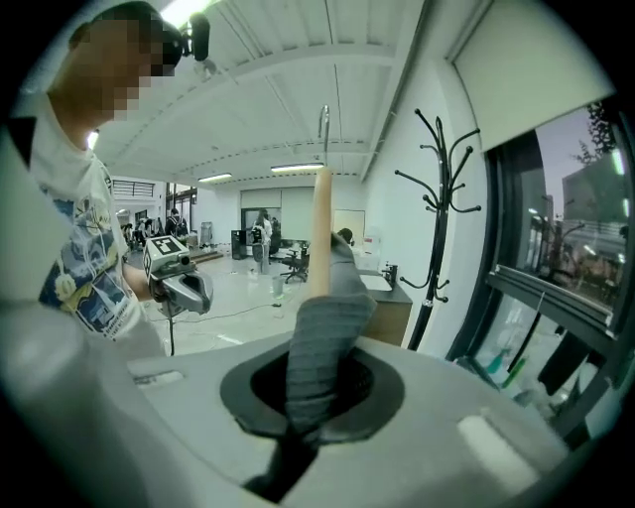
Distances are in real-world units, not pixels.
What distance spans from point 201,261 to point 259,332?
385.0 centimetres

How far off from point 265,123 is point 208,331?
3056mm

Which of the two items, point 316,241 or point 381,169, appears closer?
point 316,241

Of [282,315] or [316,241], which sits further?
[282,315]

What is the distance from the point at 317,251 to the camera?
0.318 ft

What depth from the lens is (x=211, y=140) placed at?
2083 mm

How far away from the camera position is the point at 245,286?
109.97 inches

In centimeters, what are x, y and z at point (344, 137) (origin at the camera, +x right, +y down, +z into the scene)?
(47.7, -210.2, 229.6)

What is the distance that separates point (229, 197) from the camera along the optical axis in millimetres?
4507

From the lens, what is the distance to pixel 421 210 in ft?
3.439

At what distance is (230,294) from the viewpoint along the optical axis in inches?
94.34

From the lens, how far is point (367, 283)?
4.460 ft

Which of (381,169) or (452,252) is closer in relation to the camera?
(452,252)

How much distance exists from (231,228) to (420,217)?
5321mm

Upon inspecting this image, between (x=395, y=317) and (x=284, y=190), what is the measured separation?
14.716 feet

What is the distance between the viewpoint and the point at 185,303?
202 mm

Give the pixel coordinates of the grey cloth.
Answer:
(322, 333)

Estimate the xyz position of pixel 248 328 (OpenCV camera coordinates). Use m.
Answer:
(-0.850, 0.919, 1.617)
